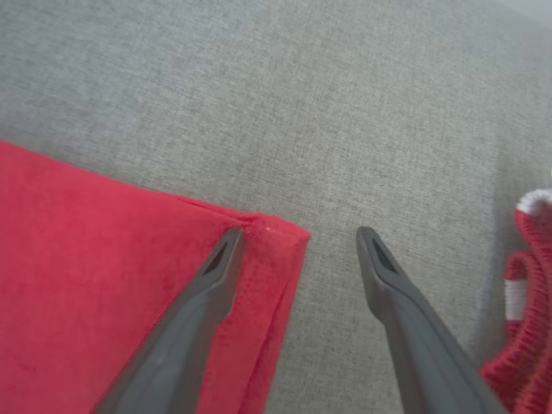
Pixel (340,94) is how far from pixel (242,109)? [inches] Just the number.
1.7
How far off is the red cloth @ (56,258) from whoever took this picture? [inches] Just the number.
4.0
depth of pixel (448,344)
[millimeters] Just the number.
56
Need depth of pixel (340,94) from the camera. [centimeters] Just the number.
12.7
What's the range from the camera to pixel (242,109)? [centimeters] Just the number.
11.9
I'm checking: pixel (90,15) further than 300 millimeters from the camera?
Nope.
